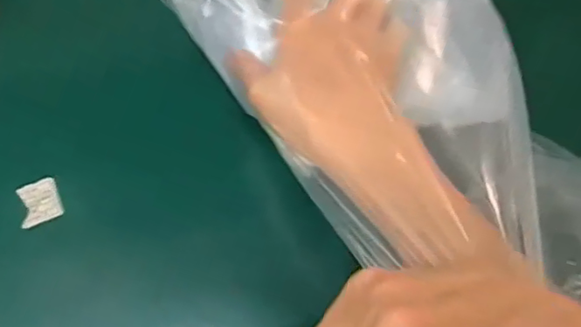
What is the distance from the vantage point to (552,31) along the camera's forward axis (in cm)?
48.4

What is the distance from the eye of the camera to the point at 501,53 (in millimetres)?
364

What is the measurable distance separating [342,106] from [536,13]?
0.287 m

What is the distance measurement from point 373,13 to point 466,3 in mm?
83

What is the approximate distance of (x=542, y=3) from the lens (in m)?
0.486

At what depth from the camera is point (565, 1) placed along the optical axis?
0.472m

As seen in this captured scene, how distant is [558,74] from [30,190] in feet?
1.443

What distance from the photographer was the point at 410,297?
0.187 meters

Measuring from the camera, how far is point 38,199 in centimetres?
39.3

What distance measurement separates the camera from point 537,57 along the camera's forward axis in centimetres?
49.8

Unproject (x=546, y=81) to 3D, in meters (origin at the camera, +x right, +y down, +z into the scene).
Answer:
(0.227, -0.074, 0.498)

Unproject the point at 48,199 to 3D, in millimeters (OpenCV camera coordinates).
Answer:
(-172, 25, 394)

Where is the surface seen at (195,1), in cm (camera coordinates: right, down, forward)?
(-6.7, -11.4, 38.3)

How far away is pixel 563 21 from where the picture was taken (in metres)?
0.476

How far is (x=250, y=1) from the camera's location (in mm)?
351
